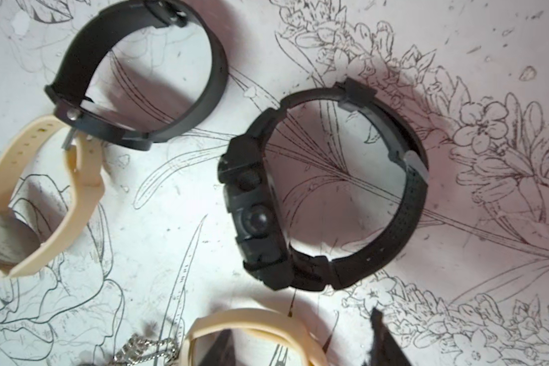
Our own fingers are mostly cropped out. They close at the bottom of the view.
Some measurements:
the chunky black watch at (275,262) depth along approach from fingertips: 27 mm
